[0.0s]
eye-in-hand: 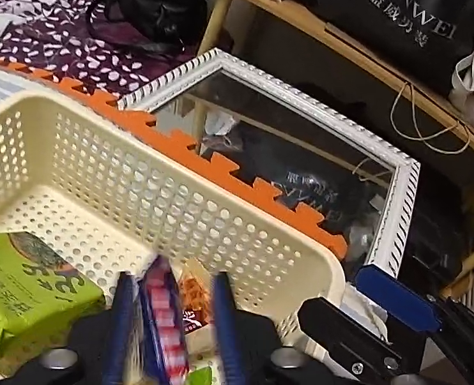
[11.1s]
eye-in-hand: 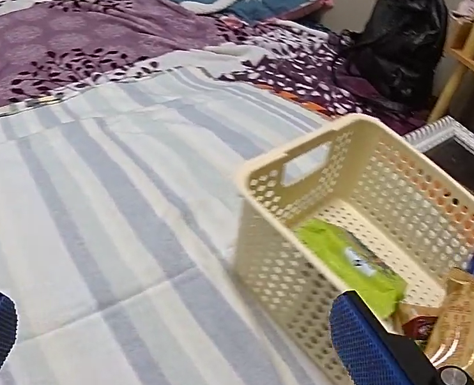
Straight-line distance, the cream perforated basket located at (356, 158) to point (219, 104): 26.3 cm.
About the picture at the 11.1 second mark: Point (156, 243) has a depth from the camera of 35.3 cm.
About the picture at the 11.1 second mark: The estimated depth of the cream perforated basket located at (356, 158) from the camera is 40.1 cm.
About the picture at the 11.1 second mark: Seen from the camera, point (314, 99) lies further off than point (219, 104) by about 21.9 cm.
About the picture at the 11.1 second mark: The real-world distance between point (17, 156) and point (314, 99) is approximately 60.0 cm.
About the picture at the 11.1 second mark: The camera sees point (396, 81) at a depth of 85.6 cm.
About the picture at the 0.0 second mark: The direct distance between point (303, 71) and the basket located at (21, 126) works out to 80.8 cm.
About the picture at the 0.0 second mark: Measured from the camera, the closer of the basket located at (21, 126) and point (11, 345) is point (11, 345).
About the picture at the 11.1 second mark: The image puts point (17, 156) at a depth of 42.3 cm.
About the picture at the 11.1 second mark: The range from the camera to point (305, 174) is 35.4 cm.
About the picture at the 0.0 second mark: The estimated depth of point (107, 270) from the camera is 31.8 cm.
